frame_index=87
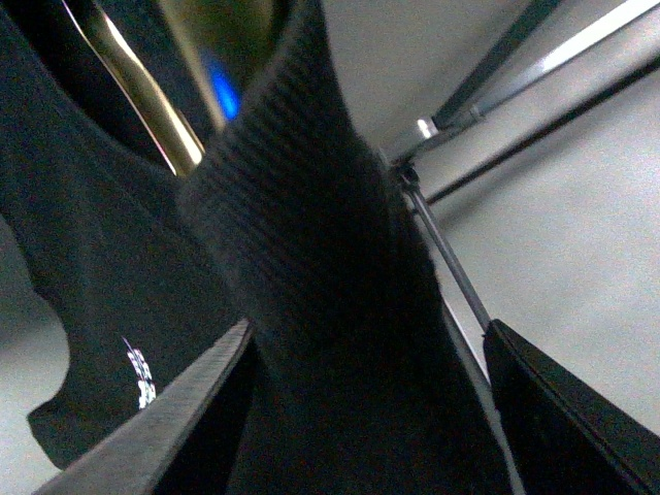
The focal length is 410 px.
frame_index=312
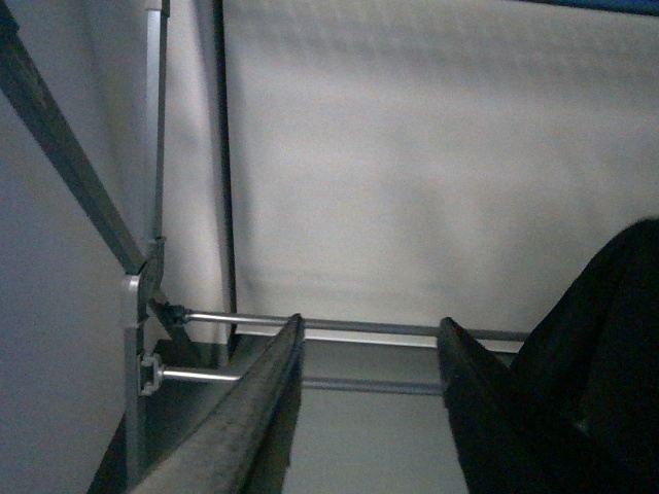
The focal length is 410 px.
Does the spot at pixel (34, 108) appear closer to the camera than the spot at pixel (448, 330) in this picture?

No.

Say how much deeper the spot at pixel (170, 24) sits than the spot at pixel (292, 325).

Approx. 802 mm.

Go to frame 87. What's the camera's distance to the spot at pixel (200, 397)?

Approx. 68 mm.

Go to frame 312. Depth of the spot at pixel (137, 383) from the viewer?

Approx. 820 mm.

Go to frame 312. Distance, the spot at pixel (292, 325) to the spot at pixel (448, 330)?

Approx. 37 mm.

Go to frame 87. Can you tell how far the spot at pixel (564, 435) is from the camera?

Approx. 70 mm.

